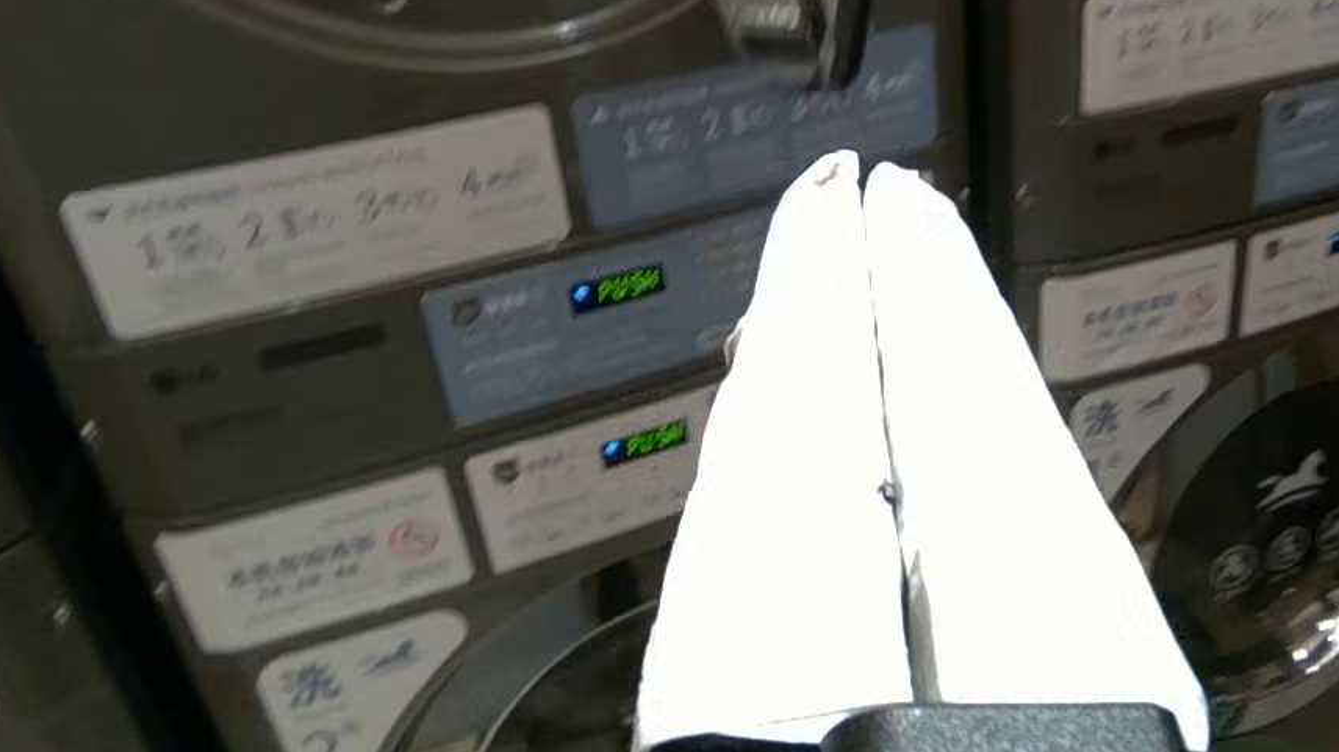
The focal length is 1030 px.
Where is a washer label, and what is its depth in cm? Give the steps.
Pixel: (235, 239)
Endpoints: (83, 269), (562, 178)
Span in the image = √((562 - 83)² + (269 - 178)²) = 488 px
Actual span ≈ 28.6 cm
Depth = focal length × actual span / span in the image = 1030 × 28.6 / 488 = 60.4 cm
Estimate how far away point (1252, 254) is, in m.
0.945
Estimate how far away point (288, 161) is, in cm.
61.8
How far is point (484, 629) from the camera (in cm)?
79.7
